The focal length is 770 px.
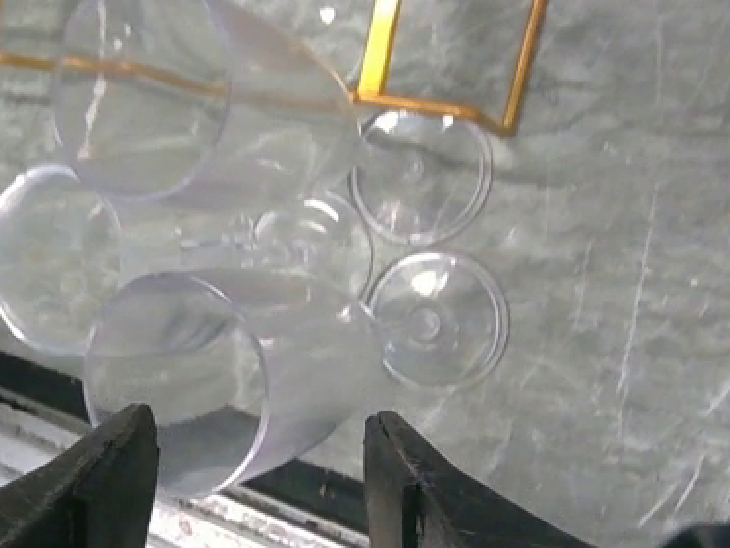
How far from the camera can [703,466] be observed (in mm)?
329

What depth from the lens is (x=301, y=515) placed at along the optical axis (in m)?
0.41

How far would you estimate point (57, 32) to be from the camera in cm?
45.4

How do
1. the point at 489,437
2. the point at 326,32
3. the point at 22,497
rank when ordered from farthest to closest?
1. the point at 326,32
2. the point at 489,437
3. the point at 22,497

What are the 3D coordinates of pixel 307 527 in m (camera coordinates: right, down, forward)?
(-0.031, 0.135, 0.403)

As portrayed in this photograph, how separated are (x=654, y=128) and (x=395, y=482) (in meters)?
0.27

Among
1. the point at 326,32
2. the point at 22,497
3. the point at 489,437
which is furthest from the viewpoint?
the point at 326,32

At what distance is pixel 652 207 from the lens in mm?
335

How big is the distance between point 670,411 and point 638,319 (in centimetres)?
4.1

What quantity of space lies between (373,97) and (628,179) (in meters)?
0.11

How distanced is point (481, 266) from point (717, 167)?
0.335ft

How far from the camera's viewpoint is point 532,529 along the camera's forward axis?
87 mm

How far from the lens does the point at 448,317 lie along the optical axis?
0.37 m

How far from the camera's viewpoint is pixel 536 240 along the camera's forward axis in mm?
353

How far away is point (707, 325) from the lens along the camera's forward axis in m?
0.33

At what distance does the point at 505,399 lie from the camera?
0.36m

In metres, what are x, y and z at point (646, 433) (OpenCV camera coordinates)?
(0.119, 0.068, 0.337)

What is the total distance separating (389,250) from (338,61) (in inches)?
3.79

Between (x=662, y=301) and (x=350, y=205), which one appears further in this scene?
(x=350, y=205)

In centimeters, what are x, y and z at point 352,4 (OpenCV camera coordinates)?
(-0.7, -12.9, 38.2)

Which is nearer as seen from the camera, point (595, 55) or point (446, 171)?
point (595, 55)

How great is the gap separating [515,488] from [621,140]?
16.0 cm

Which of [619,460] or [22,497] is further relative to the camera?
[619,460]
